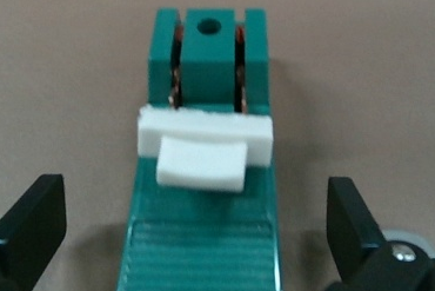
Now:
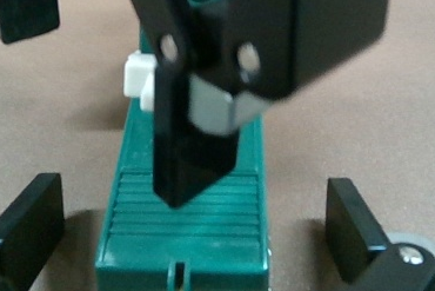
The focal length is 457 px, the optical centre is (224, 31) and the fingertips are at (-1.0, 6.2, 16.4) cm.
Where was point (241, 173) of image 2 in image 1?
[253, 221]
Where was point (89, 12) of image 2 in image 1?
[91, 26]
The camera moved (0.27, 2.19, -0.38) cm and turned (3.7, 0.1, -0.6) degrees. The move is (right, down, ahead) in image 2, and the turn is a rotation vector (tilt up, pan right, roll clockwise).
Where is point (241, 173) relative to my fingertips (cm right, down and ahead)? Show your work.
Match in image 1: (253, 221)
Lens distortion: small
With the camera's turn undone = (253, 221) rotated by (-3.7, -0.1, 0.6) degrees = (251, 257)
Shift in y = 257 - 173 = 84 px
Pixels from centre = 257 - 31 = 226 px
Depth = (focal length * move down - pixels from centre * move ahead) / shift = (457 * 2.19 - 226 * (-0.38)) / 84 = (1000.83 - (-85.88)) / 84 = 1086.71 / 84 = 12.9 cm
Right of the camera = (x - centre x) * depth / focal length = (241 - 224) * 12.9 / 457 = 0.5 cm
Down from the camera = (y - centre y) * depth / focal length = (173 - 31) * 12.9 / 457 = 4.0 cm
Offset = (right, down, depth) - fingertips = (0.5, 4.0, 12.9) - (-1.0, 6.2, 16.4) = (1.5, -2.2, -3.5) cm
If I closed now, would that point be between the fingertips? no
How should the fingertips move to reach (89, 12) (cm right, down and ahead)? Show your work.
Match in image 1: (91, 26)
Lens distortion: small
With the camera's turn undone = (91, 26) rotated by (-3.7, -0.1, 0.6) degrees = (90, 54)
Shift in y = 54 - 12 = 42 px
Pixels from centre = 54 - 31 = 23 px
Depth = (focal length * move down - pixels from centre * move ahead) / shift = (457 * 2.19 - 23 * (-0.38)) / 42 = (1000.83 - (-8.74)) / 42 = 1009.57 / 42 = 24.0 cm
Right of the camera = (x - centre x) * depth / focal length = (89 - 224) * 24.0 / 457 = -7.1 cm
Down from the camera = (y - centre y) * depth / focal length = (12 - 31) * 24.0 / 457 = -1.0 cm
Offset = (right, down, depth) - fingertips = (-7.1, -1.0, 24.0) - (-1.0, 6.2, 16.4) = (-6.1, -7.2, 7.6) cm
If I closed now, would that point be between the fingertips? no
